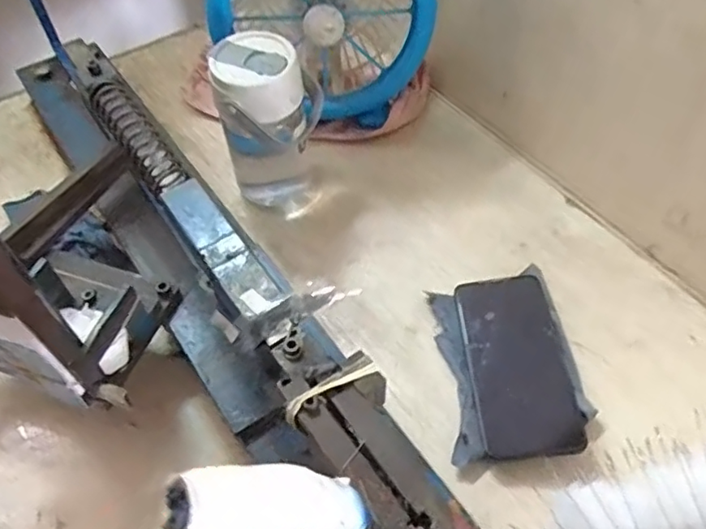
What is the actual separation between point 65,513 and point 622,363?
18.30 inches

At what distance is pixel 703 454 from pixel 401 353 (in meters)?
0.233

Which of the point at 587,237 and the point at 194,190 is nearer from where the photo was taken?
the point at 194,190

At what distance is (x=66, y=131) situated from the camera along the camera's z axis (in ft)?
2.183

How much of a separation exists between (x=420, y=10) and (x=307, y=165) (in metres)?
0.197

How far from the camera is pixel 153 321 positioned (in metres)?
0.462

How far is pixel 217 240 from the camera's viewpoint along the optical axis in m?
0.378

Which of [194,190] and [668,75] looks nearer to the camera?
[194,190]

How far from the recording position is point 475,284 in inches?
21.04

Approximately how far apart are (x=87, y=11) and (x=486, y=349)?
2.891 ft

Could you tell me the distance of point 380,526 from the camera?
0.273 meters

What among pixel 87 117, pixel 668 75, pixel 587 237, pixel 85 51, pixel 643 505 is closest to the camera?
pixel 643 505

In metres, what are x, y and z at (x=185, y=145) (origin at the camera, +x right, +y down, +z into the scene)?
(-0.190, -0.135, 0.668)

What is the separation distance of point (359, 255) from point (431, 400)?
0.163 meters

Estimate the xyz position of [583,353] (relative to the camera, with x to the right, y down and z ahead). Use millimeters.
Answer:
(200, 77, 509)

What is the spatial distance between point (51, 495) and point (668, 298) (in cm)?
55.3

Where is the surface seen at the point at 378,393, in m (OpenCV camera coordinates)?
(0.014, 0.071, 0.324)

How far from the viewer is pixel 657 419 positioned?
468mm

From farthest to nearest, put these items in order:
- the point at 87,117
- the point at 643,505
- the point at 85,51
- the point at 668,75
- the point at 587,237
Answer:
1. the point at 87,117
2. the point at 587,237
3. the point at 85,51
4. the point at 668,75
5. the point at 643,505

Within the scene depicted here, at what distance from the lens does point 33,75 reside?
0.682 meters

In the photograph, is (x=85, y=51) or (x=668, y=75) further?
(x=85, y=51)

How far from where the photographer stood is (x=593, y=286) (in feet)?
1.819

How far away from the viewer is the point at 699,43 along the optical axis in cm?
44.1
